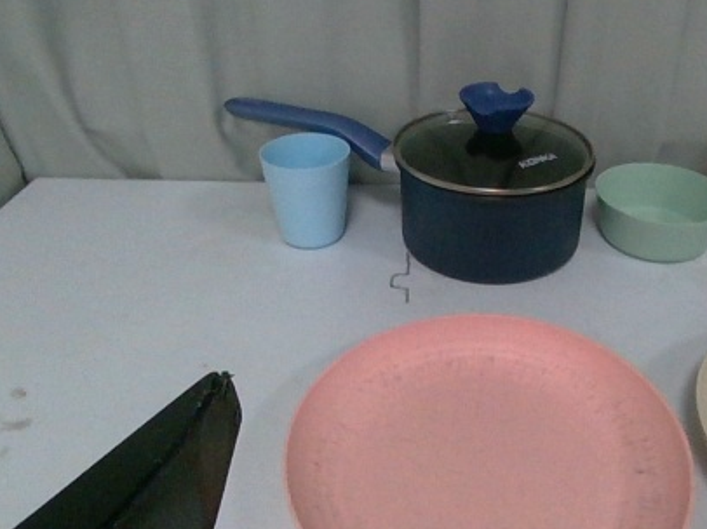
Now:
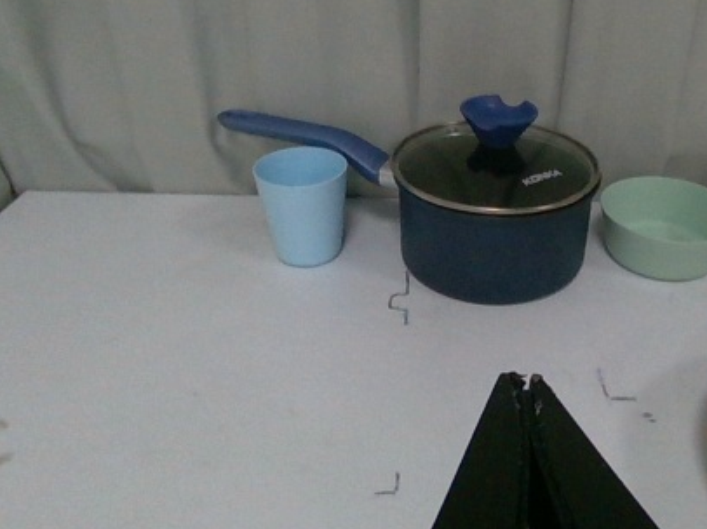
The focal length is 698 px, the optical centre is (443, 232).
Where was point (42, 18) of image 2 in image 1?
[55, 8]
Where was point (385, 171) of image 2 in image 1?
[387, 156]
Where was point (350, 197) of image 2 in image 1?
[353, 183]
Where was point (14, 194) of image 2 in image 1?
[26, 180]
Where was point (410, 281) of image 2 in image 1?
[410, 261]
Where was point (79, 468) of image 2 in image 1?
[95, 434]
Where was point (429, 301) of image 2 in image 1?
[429, 281]
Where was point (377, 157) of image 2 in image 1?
[378, 143]
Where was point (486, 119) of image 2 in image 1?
[484, 104]
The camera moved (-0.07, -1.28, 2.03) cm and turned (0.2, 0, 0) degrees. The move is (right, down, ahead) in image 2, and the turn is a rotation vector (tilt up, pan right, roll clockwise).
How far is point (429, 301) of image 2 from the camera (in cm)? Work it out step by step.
Same point in image 1: (429, 281)
Lens distortion: small
Without the rotation = (429, 281) rotated by (-0.2, 0, 0) degrees = (429, 283)
Shift in y = 283 - 301 = -18 px
Pixels from centre = 283 - 232 = 51 px
Depth = (focal length * move down - pixels from centre * move ahead) / shift = (698 * (-1.28) - 51 * 2.03) / (-18) = (-893.44 - 103.53) / (-18) = -996.97 / (-18) = 55.4 cm
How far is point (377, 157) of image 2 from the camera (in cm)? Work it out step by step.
Same point in image 1: (378, 143)
Lens distortion: small
Without the rotation = (378, 143) rotated by (-0.2, 0, 0) degrees = (378, 145)
Shift in y = 145 - 157 = -12 px
Pixels from centre = 145 - 232 = -87 px
Depth = (focal length * move down - pixels from centre * move ahead) / shift = (698 * (-1.28) - (-87) * 2.03) / (-12) = (-893.44 - (-176.61)) / (-12) = -716.83 / (-12) = 59.7 cm
